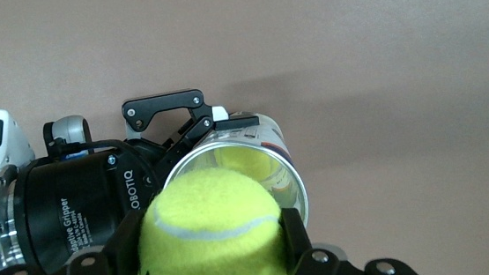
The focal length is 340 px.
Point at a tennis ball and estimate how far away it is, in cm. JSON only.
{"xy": [211, 226], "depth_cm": 12.5}
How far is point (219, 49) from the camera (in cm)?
37.7
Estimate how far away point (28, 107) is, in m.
0.401
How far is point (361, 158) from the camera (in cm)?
37.8
